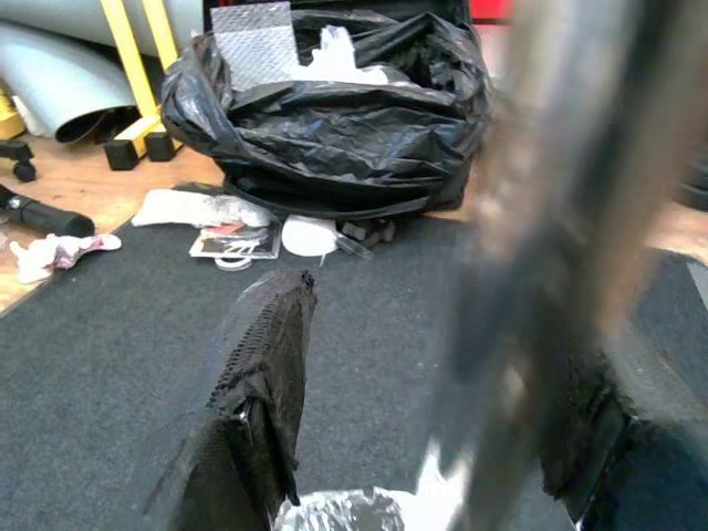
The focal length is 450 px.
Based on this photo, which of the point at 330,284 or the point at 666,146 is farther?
the point at 330,284

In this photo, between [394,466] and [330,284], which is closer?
[394,466]

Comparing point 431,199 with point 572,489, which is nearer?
point 572,489

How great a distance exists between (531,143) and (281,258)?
62.6cm

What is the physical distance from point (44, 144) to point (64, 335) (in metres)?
0.779

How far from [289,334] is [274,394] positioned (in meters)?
0.012

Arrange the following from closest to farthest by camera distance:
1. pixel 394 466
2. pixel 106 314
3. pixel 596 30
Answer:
pixel 596 30 → pixel 394 466 → pixel 106 314

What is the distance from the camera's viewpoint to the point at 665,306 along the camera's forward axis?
0.561m

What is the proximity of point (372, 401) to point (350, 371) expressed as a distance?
0.153ft

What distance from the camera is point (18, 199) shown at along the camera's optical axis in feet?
2.568

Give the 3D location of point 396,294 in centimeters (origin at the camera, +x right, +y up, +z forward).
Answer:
(5.8, -4.7, 60.4)

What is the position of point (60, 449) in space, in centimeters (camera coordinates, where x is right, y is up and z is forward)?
(-29.1, -18.9, 44.5)

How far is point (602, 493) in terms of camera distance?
0.219ft

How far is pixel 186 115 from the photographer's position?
633mm

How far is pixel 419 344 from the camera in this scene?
0.531 m

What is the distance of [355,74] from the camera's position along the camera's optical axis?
734 mm

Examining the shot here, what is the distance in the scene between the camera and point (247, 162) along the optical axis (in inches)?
25.19

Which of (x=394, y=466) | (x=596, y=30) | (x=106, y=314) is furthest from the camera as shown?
(x=106, y=314)

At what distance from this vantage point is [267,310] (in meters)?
0.079

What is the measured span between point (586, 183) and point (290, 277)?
0.056 m

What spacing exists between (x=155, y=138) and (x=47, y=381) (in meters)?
0.625

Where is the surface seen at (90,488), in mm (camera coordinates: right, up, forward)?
(-243, -211, 412)

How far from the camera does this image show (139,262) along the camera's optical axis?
69.4 cm
